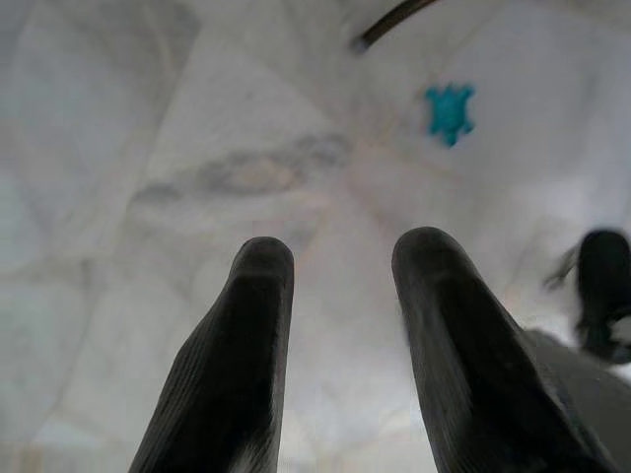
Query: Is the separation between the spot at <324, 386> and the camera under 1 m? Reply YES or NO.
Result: YES
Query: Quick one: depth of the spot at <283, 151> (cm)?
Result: 64.6 cm
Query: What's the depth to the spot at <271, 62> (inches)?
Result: 25.4 in
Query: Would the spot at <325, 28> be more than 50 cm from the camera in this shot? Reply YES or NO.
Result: YES
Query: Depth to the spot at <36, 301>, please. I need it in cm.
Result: 76.2 cm
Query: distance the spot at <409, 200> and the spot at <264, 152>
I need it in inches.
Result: 9.5 in
